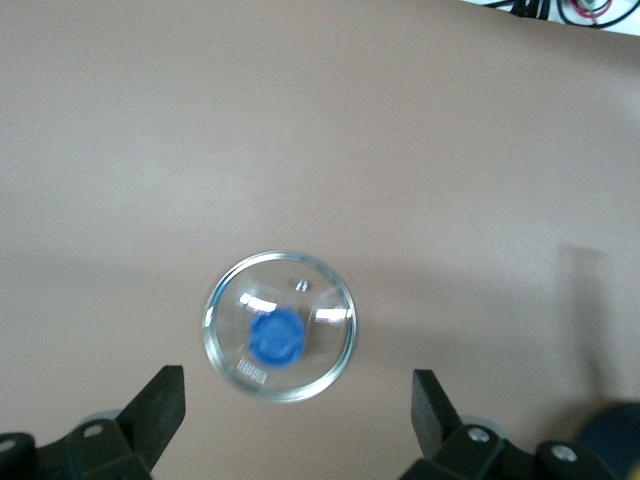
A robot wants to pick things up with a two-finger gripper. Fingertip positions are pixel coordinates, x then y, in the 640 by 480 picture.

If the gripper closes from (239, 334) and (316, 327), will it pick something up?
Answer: Yes

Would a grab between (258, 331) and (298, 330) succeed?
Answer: No

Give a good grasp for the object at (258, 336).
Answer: [[244, 319], [313, 343]]

